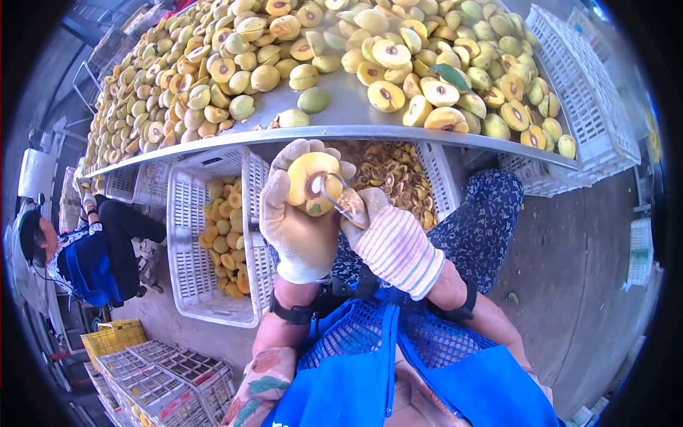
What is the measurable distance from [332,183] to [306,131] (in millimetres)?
178

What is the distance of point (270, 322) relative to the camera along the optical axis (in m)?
0.26

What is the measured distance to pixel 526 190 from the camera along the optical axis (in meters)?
0.61

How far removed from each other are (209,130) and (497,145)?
61.8 cm

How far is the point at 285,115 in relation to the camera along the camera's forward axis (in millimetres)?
390

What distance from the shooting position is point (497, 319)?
200mm

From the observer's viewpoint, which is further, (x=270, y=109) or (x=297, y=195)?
(x=270, y=109)

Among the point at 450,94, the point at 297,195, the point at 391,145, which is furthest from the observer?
the point at 391,145

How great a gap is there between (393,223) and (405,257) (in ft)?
0.11

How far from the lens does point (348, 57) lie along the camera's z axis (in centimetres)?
36.6

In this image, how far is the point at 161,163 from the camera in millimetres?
833

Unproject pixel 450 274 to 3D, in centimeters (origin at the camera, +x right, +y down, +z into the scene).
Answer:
(12.5, 6.8, 20.6)

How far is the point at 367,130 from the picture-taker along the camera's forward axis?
335 millimetres

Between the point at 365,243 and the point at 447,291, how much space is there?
0.10m

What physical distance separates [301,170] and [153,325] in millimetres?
1483

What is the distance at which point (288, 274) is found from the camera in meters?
0.22

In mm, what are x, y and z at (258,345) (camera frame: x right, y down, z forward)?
(-115, 201, 268)

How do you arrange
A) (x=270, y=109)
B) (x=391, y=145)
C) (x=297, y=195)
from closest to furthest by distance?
(x=297, y=195) < (x=270, y=109) < (x=391, y=145)

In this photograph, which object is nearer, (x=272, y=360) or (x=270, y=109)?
(x=272, y=360)

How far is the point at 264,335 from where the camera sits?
26.3cm

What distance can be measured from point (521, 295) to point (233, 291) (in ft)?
3.90

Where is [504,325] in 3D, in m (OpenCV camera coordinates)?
(0.229, 0.154, 0.197)
